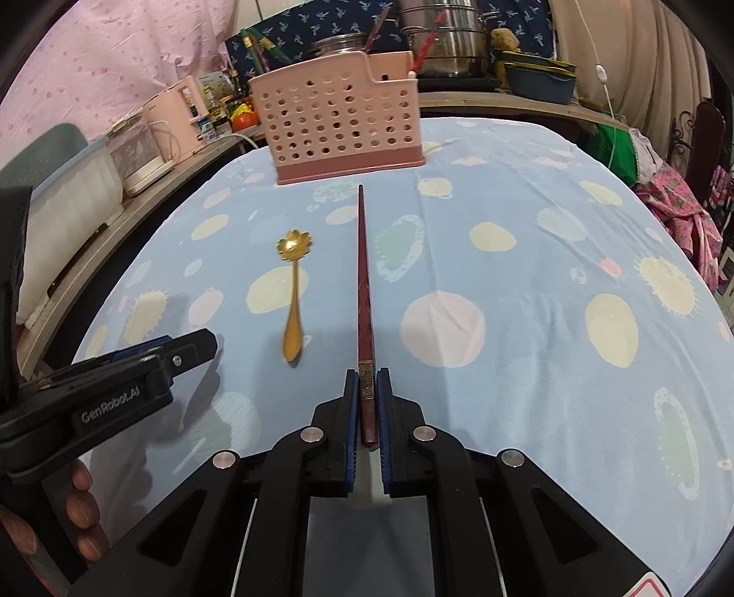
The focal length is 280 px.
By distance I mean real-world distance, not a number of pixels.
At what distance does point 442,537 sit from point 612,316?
0.160 meters

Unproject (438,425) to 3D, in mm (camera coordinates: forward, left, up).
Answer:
(113, -30, -50)

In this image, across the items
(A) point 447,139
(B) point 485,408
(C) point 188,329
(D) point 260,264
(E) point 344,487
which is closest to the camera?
(E) point 344,487

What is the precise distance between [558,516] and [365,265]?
15.9 cm

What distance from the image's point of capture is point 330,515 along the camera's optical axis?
3.66 inches

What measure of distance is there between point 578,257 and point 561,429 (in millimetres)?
125

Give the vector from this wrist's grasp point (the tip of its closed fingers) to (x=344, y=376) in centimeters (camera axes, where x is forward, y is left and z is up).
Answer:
(0.7, 1.3, 0.3)

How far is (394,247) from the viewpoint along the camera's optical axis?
19.5cm

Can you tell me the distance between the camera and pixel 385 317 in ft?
0.514

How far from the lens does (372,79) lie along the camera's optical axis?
0.732 feet

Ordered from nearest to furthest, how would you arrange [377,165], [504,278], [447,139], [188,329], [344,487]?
[344,487] → [504,278] → [188,329] → [377,165] → [447,139]

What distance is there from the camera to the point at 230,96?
882 millimetres

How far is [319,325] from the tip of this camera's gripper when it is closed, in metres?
0.051

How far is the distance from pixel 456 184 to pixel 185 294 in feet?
0.878

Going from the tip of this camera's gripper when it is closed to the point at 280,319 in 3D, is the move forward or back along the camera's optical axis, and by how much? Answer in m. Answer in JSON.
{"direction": "forward", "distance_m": 0.041}

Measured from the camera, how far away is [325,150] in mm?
291

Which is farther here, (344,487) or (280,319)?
(280,319)

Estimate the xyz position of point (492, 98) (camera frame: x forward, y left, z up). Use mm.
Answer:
(528, -317, 537)

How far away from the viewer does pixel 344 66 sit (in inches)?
8.35

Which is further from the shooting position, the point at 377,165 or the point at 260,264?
the point at 377,165

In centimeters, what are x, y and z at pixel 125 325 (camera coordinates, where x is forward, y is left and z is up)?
(20.5, 24.2, -1.7)

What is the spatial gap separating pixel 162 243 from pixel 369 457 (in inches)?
14.51

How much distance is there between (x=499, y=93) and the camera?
0.597 m

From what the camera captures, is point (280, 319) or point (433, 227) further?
point (433, 227)

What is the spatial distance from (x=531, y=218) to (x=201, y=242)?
1.058 feet

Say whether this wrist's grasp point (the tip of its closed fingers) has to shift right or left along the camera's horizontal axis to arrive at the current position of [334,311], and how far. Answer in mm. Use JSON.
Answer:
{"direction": "left", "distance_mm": 21}

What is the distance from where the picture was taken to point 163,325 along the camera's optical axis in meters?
0.190
